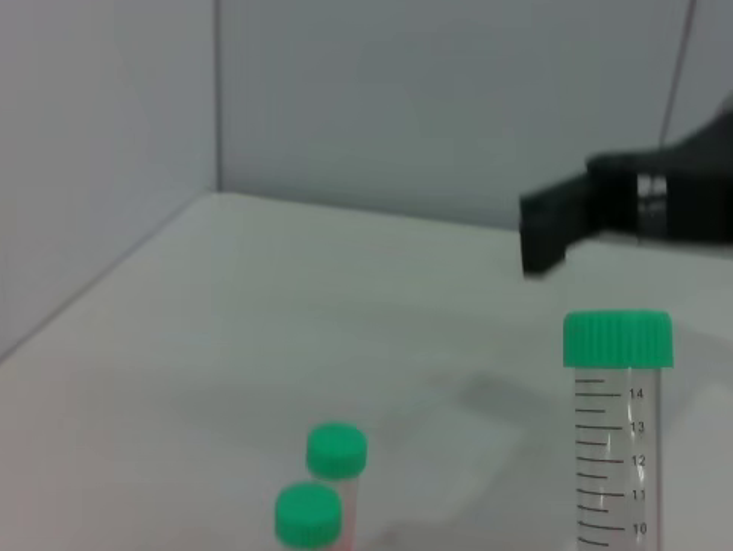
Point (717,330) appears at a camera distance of sixty-seven centimetres.
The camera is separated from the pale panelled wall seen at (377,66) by seventy-nine centimetres.
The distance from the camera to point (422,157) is eighty-two centimetres.
